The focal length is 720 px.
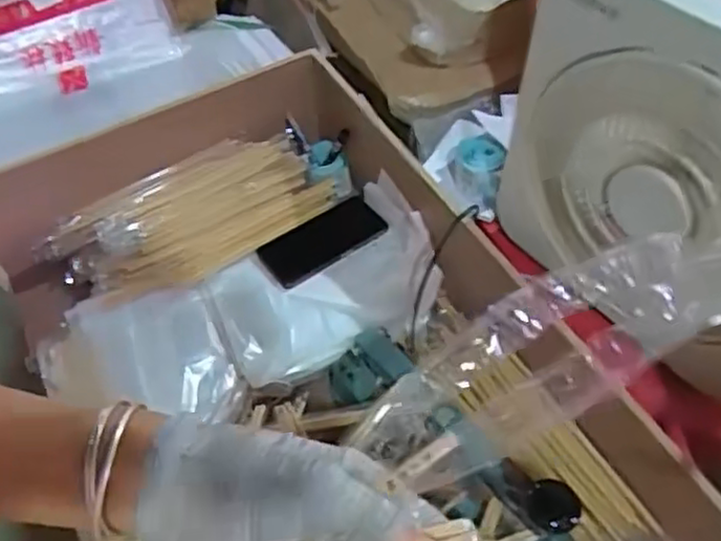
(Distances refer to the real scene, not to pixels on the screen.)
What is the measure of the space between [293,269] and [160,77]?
1.938 feet

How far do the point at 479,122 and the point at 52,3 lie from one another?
807 millimetres

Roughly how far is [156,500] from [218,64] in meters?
1.245

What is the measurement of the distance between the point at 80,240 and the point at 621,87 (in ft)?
2.294

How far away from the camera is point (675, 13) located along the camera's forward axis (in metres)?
0.536

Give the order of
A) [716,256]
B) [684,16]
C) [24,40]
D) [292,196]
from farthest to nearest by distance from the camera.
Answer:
[24,40] → [292,196] → [716,256] → [684,16]

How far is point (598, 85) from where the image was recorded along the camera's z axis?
2.057ft

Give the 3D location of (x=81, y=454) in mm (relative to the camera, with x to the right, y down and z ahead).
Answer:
(-116, 76, 296)

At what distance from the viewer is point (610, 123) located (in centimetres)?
62.2

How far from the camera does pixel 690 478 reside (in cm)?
62.6

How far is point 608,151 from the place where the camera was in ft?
2.112

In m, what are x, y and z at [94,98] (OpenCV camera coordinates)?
(-0.478, -0.309, 1.255)

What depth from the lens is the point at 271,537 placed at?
279mm

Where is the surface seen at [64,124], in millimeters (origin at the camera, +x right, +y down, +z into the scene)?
(-522, -257, 1230)

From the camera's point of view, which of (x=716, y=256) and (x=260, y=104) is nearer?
(x=716, y=256)

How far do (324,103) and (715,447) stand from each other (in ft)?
1.983

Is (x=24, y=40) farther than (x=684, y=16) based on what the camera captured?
Yes

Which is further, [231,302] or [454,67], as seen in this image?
[454,67]

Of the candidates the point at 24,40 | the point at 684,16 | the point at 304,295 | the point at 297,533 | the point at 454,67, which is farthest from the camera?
the point at 454,67

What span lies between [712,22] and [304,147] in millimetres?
603

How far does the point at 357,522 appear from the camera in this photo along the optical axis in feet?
0.899

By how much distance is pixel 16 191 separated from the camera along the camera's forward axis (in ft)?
3.035

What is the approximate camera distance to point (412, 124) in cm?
159.4
